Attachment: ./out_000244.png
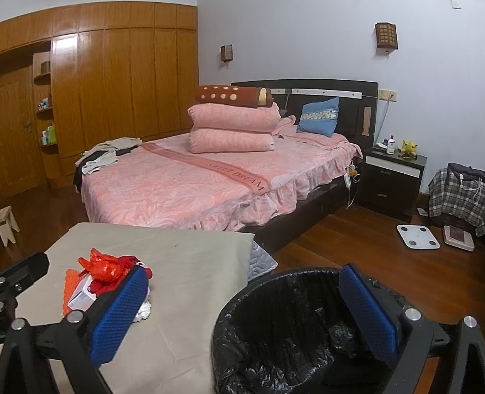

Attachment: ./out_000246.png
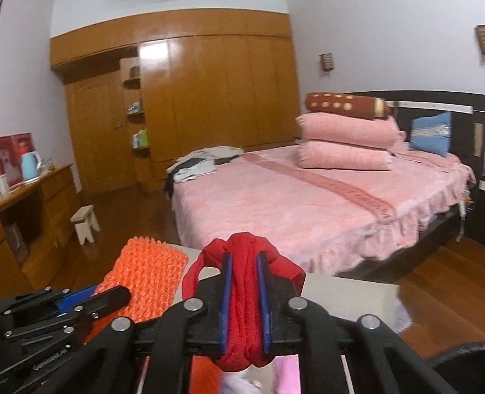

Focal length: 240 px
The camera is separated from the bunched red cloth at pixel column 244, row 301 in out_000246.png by 0.1 m.
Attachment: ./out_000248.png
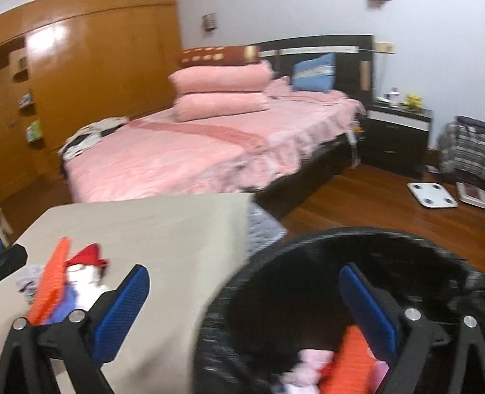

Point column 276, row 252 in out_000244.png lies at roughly 1.3 m from the camera.
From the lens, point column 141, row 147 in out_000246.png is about 3.0 m away.
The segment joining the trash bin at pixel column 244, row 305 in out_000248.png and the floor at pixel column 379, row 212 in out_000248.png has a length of 1.2 m.
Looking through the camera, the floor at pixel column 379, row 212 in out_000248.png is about 1.1 m away.
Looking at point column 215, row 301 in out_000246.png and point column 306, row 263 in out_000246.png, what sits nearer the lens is point column 215, row 301 in out_000246.png.
